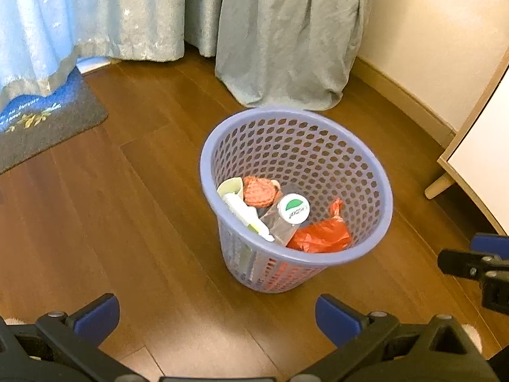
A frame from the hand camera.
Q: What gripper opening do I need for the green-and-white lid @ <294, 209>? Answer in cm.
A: 3.7 centimetres
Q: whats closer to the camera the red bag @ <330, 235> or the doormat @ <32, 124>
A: the red bag
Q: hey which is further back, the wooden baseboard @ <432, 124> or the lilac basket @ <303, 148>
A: the wooden baseboard
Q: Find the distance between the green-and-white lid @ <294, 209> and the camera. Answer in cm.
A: 33.6 centimetres
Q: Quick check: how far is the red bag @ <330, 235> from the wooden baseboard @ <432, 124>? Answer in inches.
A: 28.7 inches
